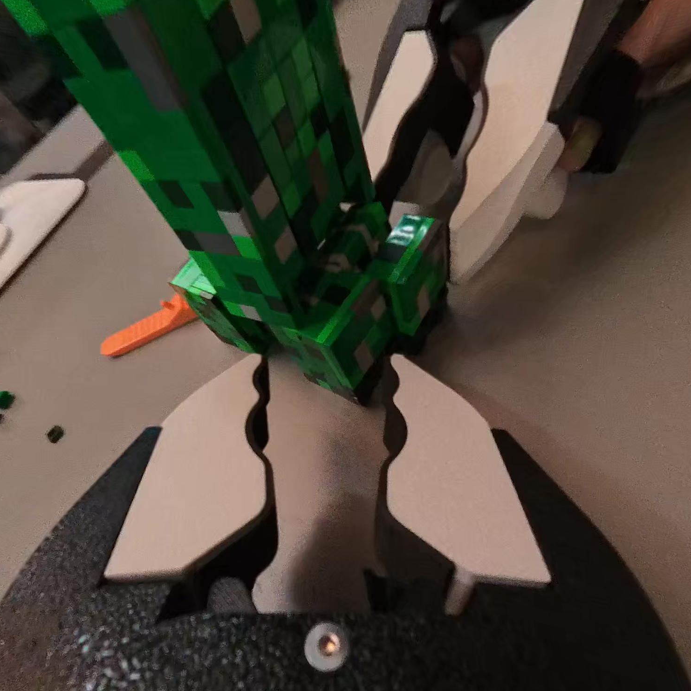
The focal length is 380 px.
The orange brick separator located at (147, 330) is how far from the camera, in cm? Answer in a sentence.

The estimated depth of the orange brick separator located at (147, 330) from the camera is 22.7 centimetres.

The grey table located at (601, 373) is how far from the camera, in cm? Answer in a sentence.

The estimated depth of the grey table located at (601, 373) from the camera is 14.9 centimetres.

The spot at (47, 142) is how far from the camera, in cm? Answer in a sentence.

The estimated depth of the spot at (47, 142) from the camera is 49.5 centimetres.

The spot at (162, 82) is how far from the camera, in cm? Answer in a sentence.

The estimated depth of the spot at (162, 82) from the camera is 7.8 centimetres.

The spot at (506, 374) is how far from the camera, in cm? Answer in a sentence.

The estimated depth of the spot at (506, 374) from the camera is 15.8 centimetres.

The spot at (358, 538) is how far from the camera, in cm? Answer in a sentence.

The estimated depth of the spot at (358, 538) from the camera is 13.6 centimetres.

